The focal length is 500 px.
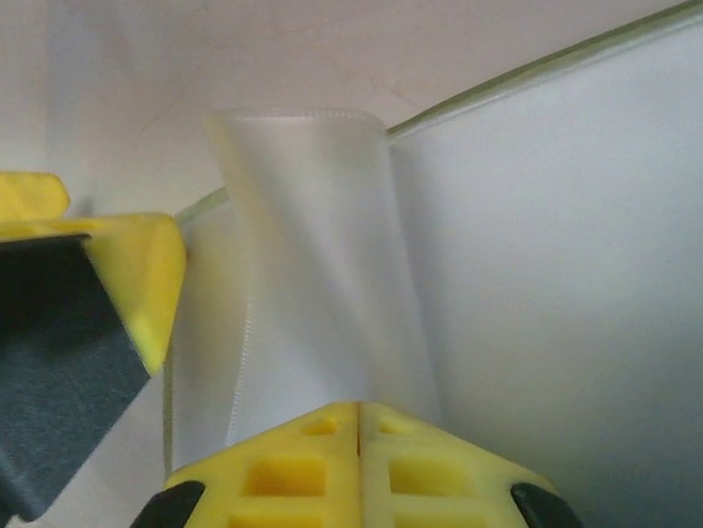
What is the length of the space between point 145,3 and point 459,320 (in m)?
0.159

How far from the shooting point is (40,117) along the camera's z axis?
24.7 cm

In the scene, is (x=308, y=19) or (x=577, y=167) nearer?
(x=577, y=167)

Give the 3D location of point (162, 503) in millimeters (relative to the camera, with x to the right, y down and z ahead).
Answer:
(-23, 29, 61)

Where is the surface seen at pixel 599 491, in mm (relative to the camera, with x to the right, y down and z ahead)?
(40, 37, 82)

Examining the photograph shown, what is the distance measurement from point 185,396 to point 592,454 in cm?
12.8

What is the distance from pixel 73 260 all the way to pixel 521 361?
0.088m

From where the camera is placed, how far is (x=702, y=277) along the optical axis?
71 mm

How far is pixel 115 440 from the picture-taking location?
0.677 feet

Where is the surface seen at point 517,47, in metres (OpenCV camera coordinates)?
(0.029, -0.038, 0.087)

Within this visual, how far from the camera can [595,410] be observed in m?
0.081

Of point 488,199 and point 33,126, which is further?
point 33,126

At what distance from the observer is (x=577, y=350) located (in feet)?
0.269

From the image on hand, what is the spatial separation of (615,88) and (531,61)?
15 millimetres

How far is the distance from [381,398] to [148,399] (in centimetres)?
11.6

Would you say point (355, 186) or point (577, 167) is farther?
point (355, 186)

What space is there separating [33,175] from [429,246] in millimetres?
175

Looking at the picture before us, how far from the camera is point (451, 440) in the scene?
76mm

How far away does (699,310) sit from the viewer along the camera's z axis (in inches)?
2.81

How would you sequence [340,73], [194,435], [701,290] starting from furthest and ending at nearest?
[194,435]
[340,73]
[701,290]

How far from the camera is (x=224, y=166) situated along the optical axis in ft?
0.469

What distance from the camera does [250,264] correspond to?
0.136m

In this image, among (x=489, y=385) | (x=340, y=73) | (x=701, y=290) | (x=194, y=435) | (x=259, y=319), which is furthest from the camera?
(x=194, y=435)
